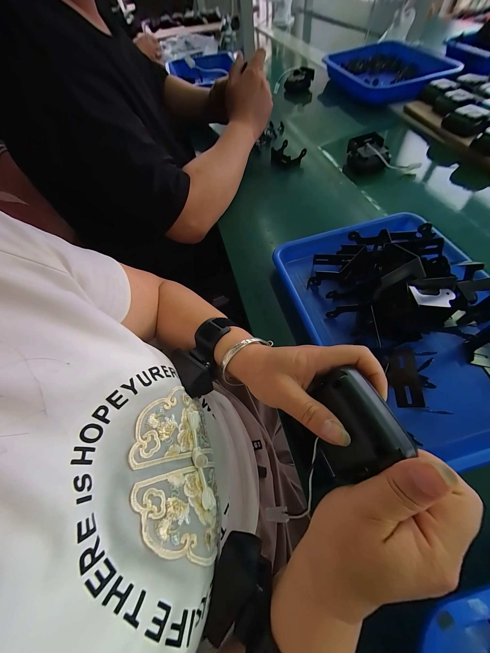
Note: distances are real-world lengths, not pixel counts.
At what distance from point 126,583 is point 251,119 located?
2.663 feet

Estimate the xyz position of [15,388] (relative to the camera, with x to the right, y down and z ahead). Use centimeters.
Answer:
(-13.0, 3.5, 12.7)

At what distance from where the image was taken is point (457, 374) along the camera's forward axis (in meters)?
0.261

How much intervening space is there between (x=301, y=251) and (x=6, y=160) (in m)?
0.793

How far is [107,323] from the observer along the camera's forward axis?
0.621 feet

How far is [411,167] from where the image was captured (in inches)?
18.20

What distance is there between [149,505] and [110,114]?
485 mm

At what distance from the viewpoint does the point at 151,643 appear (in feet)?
0.398

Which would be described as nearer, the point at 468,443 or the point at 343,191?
the point at 468,443

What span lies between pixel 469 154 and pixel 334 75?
0.585 meters

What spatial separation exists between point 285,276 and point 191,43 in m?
1.716

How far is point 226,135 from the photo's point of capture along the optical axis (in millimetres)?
446

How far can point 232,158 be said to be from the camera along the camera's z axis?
0.433 metres

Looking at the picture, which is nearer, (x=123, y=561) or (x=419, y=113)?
(x=123, y=561)

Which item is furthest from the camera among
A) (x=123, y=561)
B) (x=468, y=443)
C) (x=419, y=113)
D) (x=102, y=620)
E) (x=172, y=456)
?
(x=419, y=113)

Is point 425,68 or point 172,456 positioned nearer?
point 172,456

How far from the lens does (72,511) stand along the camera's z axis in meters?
0.128

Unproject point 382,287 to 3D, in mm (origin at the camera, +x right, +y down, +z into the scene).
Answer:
(154, -44, 250)

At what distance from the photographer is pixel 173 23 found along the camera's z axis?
160.4cm

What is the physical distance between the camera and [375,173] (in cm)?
48.3

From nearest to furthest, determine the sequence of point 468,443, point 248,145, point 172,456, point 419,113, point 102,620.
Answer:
point 102,620 → point 172,456 → point 468,443 → point 248,145 → point 419,113

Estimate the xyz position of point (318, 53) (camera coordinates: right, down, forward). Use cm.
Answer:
(39.5, -147.7, 120.7)

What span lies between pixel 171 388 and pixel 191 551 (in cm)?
11.7
